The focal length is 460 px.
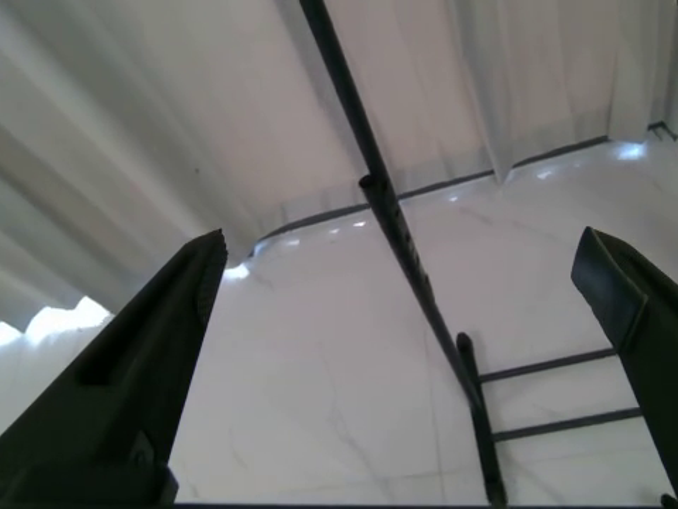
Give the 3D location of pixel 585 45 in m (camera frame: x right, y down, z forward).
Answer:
(0.682, -0.577, 1.229)

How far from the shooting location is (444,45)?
4.047 ft

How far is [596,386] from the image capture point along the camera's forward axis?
39.26 inches

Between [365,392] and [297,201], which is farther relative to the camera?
[297,201]

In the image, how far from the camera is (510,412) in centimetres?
103.5

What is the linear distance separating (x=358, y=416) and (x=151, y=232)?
3.266 feet

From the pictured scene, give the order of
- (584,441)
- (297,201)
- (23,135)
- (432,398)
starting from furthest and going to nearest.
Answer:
1. (297,201)
2. (23,135)
3. (432,398)
4. (584,441)

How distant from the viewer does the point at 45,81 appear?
1.177m

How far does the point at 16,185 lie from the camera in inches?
56.71

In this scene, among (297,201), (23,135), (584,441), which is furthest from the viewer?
(297,201)

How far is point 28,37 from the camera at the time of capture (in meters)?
1.105

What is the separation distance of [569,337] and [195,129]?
1195mm

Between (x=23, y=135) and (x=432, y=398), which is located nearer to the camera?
(x=432, y=398)

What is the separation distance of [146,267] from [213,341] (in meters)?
0.482

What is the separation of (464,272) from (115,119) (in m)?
1.063

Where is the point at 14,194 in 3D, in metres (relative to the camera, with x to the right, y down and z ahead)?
(-0.978, -0.182, 1.441)

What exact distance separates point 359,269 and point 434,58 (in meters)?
0.661

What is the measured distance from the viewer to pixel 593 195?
1308 mm

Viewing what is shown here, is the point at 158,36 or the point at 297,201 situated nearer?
the point at 158,36

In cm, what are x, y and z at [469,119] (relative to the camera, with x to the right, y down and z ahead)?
(40.5, -41.6, 139.8)

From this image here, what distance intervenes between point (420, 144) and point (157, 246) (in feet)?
3.304

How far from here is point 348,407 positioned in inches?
47.26

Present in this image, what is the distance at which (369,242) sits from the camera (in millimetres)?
1534
